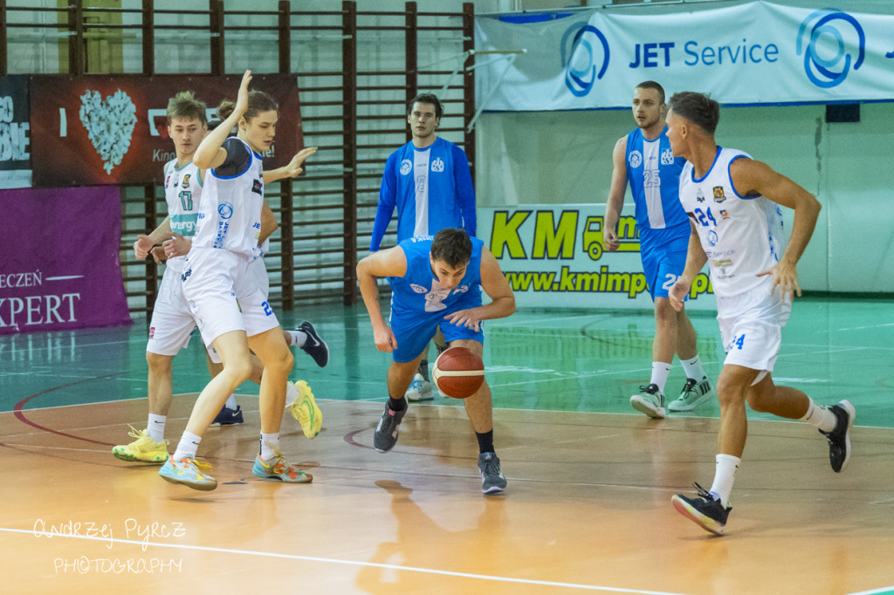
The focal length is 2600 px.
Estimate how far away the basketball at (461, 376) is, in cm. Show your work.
Edge pixels: (432, 372), (484, 372)
Actual span ≈ 23.2 cm
Span in the image = 484 − 432 = 52 px
Distance = focal length × actual span ÷ span in the image = 2600 × 23.2 ÷ 52 = 1160.0 cm
